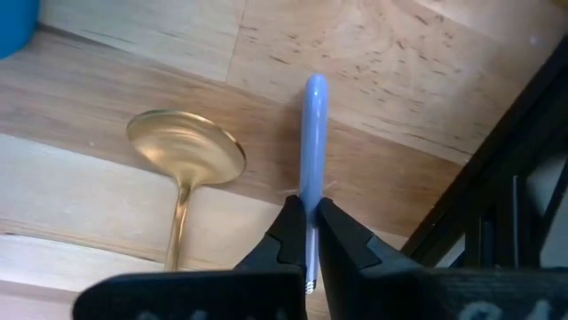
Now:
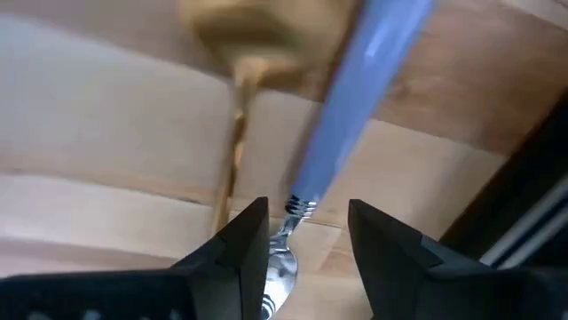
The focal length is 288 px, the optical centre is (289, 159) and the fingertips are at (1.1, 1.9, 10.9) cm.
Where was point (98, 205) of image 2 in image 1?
[74, 260]
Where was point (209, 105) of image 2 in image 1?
[158, 193]
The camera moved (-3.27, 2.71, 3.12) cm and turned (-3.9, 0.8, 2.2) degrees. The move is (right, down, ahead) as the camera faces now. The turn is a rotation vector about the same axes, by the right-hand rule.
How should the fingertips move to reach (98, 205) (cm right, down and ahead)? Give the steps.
In image 1: (74, 260)
Lens distortion: small
Corrected for the turn = (74, 260) rotated by (3.9, -0.8, -2.2) degrees = (76, 247)
Shift in y = 247 - 205 = 42 px
Pixels from centre = 247 - 159 = 88 px
Depth = (focal length * move down - pixels from centre * move ahead) / shift = (288 * 2.71 - 88 * 3.12) / 42 = (780.48 - 274.56) / 42 = 505.92 / 42 = 12.0 cm
Right of the camera = (x - centre x) * depth / focal length = (98 - 289) * 12.0 / 288 = -8.0 cm
Down from the camera = (y - centre y) * depth / focal length = (205 - 159) * 12.0 / 288 = 1.9 cm
Offset = (right, down, depth) - fingertips = (-8.0, 1.9, 12.0) - (1.1, 1.9, 10.9) = (-9.1, 0.0, 1.1) cm
Between the fingers? no
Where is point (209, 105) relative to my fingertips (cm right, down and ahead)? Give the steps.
In image 1: (158, 193)
Lens distortion: small
Corrected for the turn = (158, 193) rotated by (3.9, -0.8, -2.2) degrees = (155, 178)
Shift in y = 178 - 105 = 73 px
Pixels from centre = 178 - 159 = 19 px
Depth = (focal length * move down - pixels from centre * move ahead) / shift = (288 * 2.71 - 19 * 3.12) / 73 = (780.48 - 59.28) / 73 = 721.2 / 73 = 9.9 cm
Right of the camera = (x - centre x) * depth / focal length = (209 - 289) * 9.9 / 288 = -2.8 cm
Down from the camera = (y - centre y) * depth / focal length = (105 - 159) * 9.9 / 288 = -1.9 cm
Offset = (right, down, depth) - fingertips = (-2.8, -1.9, 9.9) - (1.1, 1.9, 10.9) = (-3.9, -3.8, -1.0) cm
Between the fingers? no
